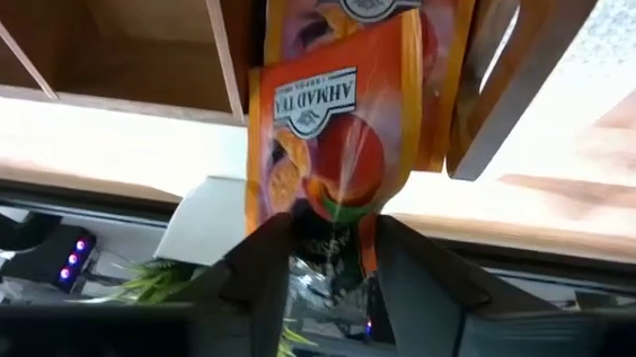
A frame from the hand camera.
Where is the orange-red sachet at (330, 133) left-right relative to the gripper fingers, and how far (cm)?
0.3 to the left
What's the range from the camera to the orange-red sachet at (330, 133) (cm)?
9.8
